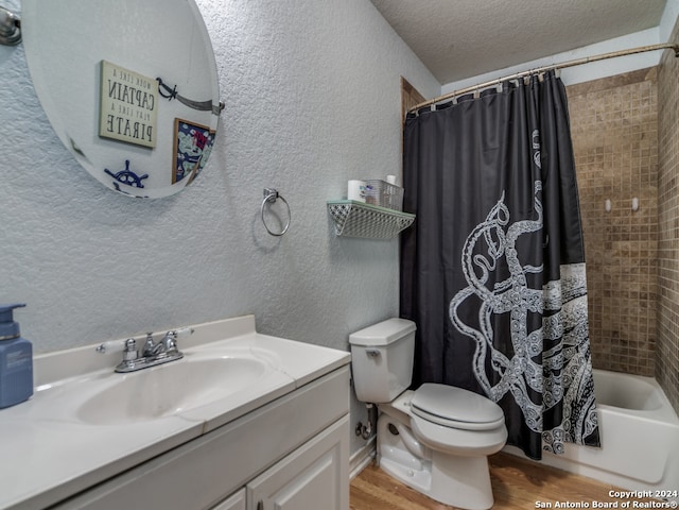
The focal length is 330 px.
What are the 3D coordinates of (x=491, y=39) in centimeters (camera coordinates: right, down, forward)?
(94, -133, 201)

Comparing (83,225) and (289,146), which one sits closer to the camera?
(83,225)

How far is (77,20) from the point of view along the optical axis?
0.73 meters

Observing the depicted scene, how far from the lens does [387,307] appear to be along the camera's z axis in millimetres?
1953

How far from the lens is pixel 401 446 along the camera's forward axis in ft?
5.49

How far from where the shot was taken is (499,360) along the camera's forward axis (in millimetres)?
1746

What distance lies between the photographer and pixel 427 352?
1.96 m

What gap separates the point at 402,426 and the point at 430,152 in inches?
61.7

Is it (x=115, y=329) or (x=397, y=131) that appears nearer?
(x=115, y=329)

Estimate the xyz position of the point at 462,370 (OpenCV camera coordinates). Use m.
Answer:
(0.70, 0.66, 1.85)

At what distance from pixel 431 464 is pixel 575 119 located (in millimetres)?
2287

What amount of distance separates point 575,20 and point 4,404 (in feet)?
9.17

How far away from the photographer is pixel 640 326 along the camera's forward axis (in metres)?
1.97

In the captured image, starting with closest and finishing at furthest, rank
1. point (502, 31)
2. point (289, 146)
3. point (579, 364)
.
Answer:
point (289, 146) → point (579, 364) → point (502, 31)

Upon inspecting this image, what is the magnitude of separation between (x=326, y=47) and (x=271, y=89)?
0.46 meters

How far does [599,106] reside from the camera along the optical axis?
2086mm

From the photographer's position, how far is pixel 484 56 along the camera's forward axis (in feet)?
7.20

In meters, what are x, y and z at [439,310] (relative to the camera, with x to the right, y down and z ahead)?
(0.60, 0.33, 1.94)

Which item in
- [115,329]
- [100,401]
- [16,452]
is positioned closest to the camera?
[16,452]

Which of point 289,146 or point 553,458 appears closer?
point 289,146

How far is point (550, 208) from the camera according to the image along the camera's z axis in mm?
1649

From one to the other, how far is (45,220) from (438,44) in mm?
2243

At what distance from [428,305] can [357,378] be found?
26.0 inches
